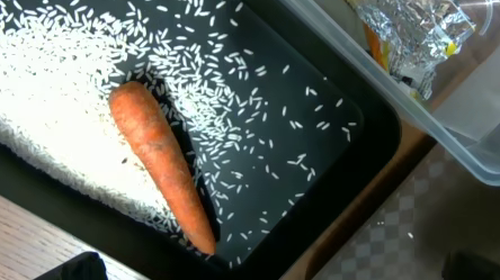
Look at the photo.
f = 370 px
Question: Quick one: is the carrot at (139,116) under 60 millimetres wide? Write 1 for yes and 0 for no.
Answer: 1

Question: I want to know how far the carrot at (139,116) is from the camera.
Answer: 221 millimetres

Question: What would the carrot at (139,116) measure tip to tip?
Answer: 132 millimetres

